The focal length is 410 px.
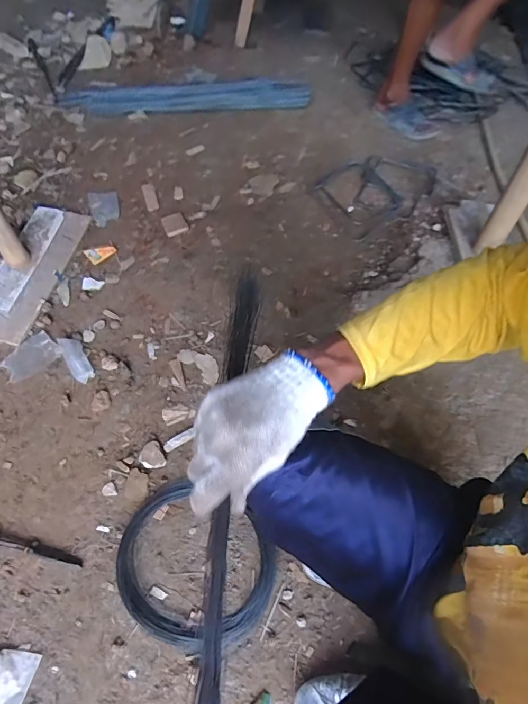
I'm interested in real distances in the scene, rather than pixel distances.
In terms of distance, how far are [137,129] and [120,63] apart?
1.766 feet

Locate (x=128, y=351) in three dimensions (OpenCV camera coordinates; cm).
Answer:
(-35.7, 1.1, 109.9)

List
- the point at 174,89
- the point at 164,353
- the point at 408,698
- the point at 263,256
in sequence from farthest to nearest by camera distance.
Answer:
the point at 174,89
the point at 263,256
the point at 164,353
the point at 408,698

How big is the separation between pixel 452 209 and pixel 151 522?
3.901 ft

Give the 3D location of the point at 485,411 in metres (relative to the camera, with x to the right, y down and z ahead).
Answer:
(0.489, 0.140, 0.893)

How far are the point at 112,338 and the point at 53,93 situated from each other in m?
1.451

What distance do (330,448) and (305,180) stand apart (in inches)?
50.66

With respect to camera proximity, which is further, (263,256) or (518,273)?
(263,256)

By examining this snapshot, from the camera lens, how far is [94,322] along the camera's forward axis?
1.156 meters

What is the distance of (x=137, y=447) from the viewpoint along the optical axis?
92.8 centimetres

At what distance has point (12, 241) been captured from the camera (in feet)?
4.014

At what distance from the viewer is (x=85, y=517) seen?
82.7cm

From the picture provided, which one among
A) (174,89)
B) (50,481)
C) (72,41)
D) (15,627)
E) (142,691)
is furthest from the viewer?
(72,41)

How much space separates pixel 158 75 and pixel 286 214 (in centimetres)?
118.4

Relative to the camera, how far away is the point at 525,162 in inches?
37.26

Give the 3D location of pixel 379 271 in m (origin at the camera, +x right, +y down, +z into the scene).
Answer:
(0.331, -0.214, 1.235)

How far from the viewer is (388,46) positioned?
2423 mm

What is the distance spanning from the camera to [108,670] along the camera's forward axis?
0.651 metres

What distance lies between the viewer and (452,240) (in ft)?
4.052

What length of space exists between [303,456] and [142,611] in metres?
0.529

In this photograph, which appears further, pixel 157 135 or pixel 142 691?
pixel 157 135

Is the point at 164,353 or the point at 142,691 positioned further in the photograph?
the point at 164,353

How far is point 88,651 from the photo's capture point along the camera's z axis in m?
0.670
